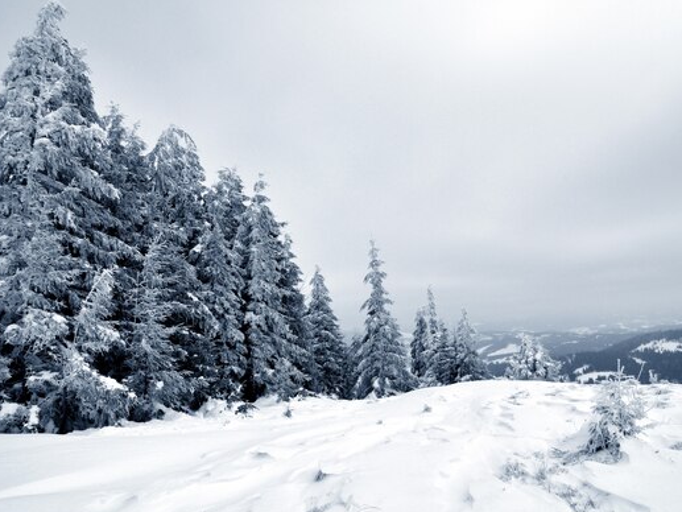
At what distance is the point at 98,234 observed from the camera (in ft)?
39.0

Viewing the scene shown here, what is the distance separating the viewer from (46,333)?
9.52 metres

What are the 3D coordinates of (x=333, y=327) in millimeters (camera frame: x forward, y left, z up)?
(30552, 612, -6066)

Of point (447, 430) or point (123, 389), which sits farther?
point (123, 389)

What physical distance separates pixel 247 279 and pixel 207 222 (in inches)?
137

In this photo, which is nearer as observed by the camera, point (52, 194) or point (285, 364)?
point (52, 194)

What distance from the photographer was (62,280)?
9993 mm

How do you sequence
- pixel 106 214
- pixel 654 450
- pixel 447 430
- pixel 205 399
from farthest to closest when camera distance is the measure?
1. pixel 205 399
2. pixel 106 214
3. pixel 447 430
4. pixel 654 450

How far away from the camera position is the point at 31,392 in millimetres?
10048

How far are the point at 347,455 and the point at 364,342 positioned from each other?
23.7 meters

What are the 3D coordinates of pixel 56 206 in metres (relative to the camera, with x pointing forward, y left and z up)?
(10.50, 7.99, 1.39)

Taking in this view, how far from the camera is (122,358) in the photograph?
13144mm

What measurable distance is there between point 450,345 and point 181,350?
89.7ft

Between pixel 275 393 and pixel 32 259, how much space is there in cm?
1112

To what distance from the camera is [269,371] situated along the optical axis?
17.4 meters

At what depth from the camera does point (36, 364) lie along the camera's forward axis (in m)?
10.0

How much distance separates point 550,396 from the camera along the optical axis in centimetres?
770

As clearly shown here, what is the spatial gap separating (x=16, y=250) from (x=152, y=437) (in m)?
6.30

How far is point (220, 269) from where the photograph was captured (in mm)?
16718

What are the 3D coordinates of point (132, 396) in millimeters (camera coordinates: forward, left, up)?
(10624, 5922, -4009)

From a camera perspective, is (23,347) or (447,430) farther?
(23,347)

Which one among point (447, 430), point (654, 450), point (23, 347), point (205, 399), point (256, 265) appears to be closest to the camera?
point (654, 450)

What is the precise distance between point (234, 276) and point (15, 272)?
826 cm
